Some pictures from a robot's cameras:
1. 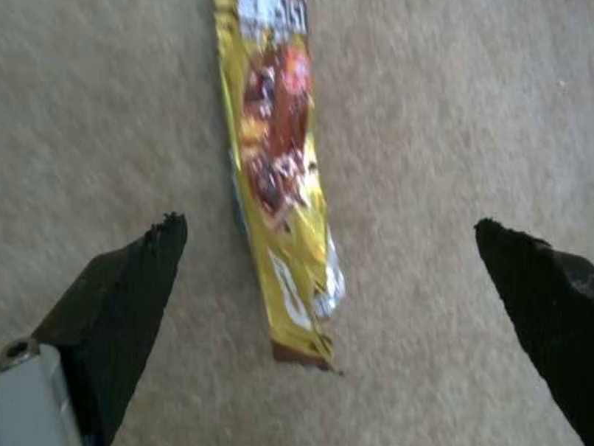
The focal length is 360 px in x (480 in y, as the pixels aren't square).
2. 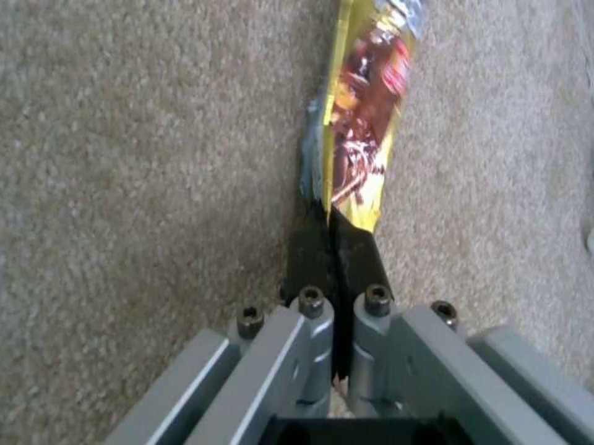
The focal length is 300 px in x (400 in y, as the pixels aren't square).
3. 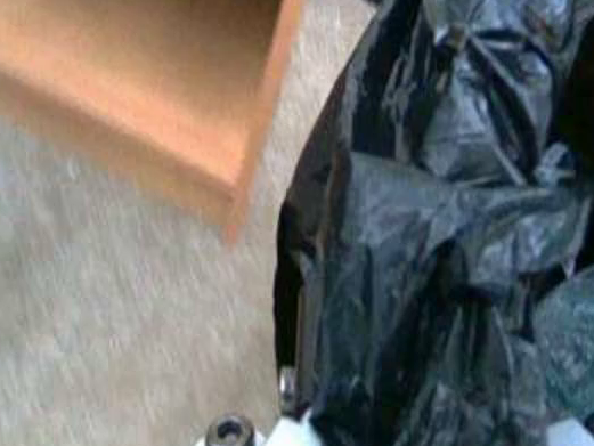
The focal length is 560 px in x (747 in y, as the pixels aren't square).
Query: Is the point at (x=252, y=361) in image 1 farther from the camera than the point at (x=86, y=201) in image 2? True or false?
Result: true
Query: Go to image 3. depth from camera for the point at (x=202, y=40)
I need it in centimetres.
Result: 57.9 centimetres
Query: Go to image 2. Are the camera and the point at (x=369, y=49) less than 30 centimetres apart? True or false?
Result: true
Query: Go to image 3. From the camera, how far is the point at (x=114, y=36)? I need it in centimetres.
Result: 54.8 centimetres
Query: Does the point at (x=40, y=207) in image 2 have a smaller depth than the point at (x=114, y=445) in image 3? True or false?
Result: true
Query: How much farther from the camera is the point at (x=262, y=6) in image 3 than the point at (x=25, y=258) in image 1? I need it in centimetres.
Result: 48.5 centimetres
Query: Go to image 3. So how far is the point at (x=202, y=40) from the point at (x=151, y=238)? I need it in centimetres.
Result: 16.0 centimetres
